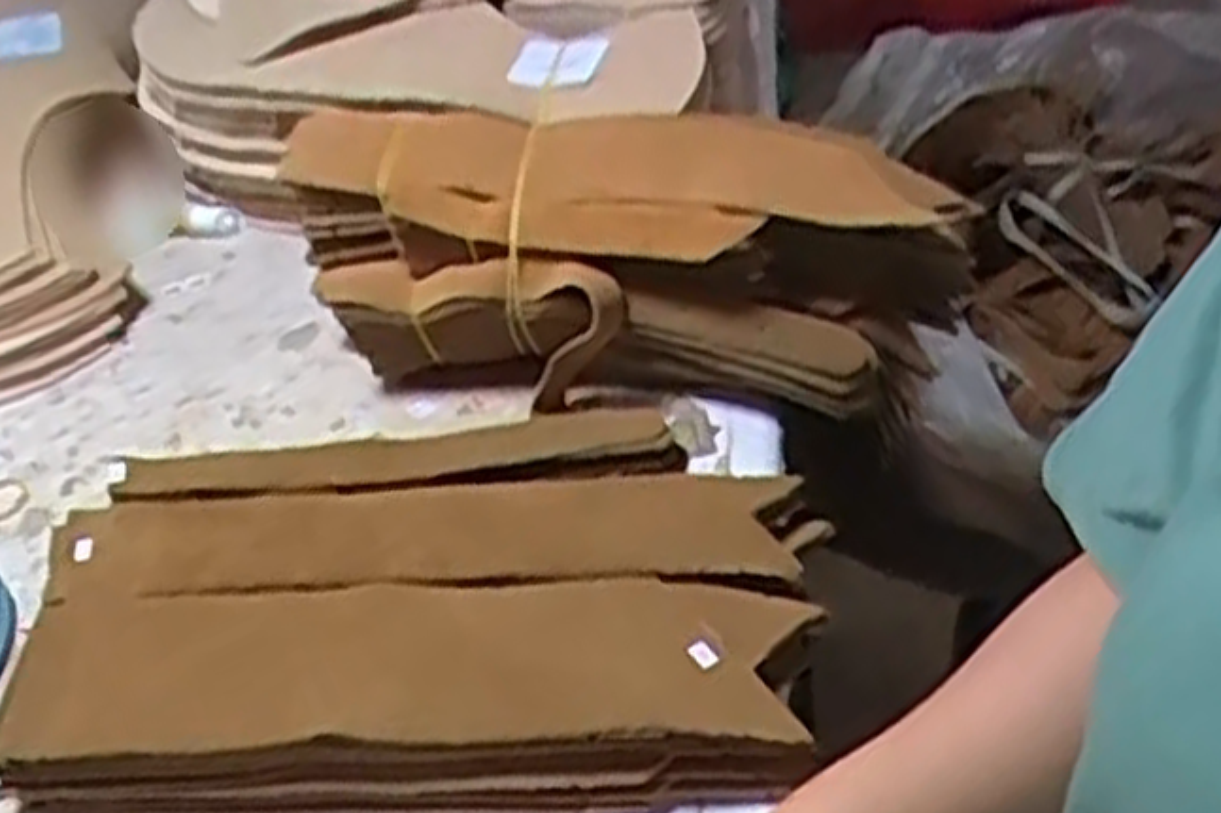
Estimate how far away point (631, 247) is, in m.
0.479
